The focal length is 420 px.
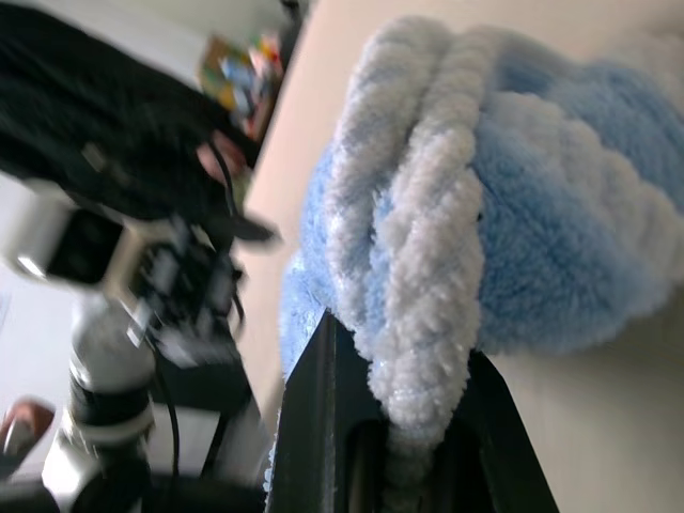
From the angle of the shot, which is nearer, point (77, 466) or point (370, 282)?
point (370, 282)

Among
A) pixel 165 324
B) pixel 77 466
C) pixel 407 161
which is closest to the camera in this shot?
pixel 407 161

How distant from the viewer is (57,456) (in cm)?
33.9

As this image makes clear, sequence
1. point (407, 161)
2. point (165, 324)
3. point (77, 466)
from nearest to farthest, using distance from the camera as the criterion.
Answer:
point (407, 161)
point (165, 324)
point (77, 466)

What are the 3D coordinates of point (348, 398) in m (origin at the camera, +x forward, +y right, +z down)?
(0.058, 0.002, 0.020)

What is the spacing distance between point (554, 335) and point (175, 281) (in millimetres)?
204

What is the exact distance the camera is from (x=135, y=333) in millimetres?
223

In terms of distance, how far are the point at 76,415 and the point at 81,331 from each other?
0.081 m

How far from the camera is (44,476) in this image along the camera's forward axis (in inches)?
13.29

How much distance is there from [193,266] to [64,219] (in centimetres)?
6.6

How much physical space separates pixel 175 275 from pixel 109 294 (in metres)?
0.035

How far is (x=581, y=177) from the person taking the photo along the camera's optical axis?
0.199 feet

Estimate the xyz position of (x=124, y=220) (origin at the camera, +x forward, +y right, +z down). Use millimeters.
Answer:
(221, -111, -19)

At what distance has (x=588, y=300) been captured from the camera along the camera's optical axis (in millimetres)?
63

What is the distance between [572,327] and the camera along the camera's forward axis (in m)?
0.065

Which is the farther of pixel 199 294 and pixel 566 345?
pixel 199 294

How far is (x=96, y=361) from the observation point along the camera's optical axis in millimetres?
309

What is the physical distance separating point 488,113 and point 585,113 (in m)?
0.020

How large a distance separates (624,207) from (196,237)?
21.1 cm

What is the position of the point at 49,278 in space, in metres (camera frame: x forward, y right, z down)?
(0.206, -0.141, 0.011)

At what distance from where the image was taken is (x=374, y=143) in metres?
0.061

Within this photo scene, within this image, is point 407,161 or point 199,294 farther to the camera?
point 199,294

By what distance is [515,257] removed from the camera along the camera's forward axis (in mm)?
61
